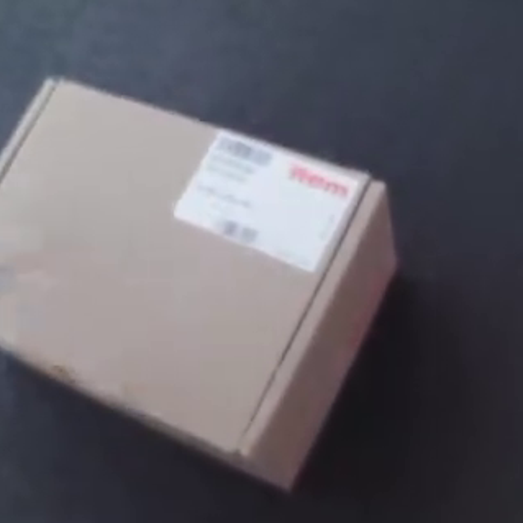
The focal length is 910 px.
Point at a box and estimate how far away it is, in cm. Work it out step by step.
Position in the image: (184, 277)
Edges: (103, 403), (234, 133)
Span in pixels = sqrt((234 - 103)**2 + (403 - 133)**2) = 300 px
Physical span ~ 13.0 cm
Distance from the camera = focal length * physical span / span in pixels = 910 * 13.0 / 300 = 39.4 cm
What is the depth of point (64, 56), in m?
0.558
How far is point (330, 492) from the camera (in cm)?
41.4
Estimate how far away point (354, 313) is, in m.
0.403
